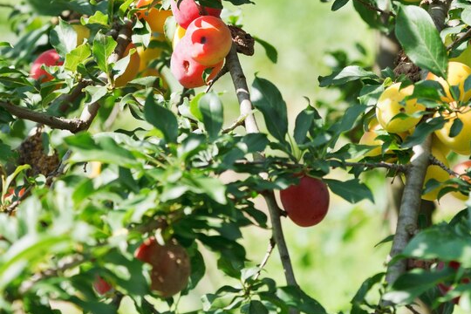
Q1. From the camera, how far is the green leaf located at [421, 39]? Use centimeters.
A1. The camera is 75.5 cm from the green leaf located at [421, 39].

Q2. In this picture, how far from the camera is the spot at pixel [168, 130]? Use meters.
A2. I'd estimate 0.696 m.

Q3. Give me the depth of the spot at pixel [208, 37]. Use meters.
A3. About 0.824 m from the camera.

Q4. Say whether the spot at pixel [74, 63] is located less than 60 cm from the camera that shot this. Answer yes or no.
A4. No.

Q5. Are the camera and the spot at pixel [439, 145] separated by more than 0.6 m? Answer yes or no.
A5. Yes.

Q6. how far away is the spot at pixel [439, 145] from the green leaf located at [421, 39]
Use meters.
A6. Approximately 0.116 m.

